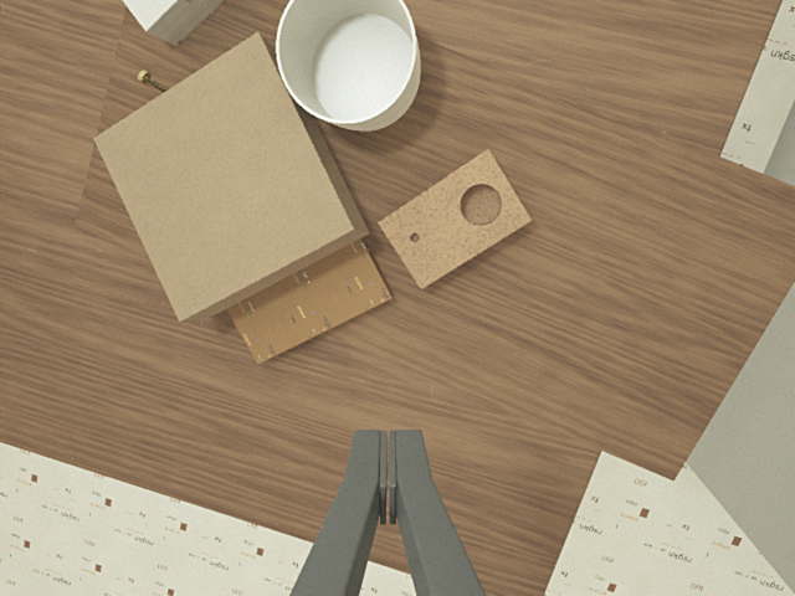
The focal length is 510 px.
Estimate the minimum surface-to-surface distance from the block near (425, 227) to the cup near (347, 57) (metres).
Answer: 0.05 metres
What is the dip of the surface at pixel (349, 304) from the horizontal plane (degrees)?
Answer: 0 degrees
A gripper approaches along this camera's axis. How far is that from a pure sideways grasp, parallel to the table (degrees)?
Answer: 76 degrees
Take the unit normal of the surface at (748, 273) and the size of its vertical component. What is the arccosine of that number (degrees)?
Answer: 0 degrees
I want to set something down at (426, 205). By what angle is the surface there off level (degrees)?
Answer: 0 degrees
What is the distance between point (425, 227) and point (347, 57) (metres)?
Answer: 0.14 metres
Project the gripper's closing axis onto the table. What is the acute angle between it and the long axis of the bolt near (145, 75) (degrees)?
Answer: 33 degrees
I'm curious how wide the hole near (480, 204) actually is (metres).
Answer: 0.03 metres
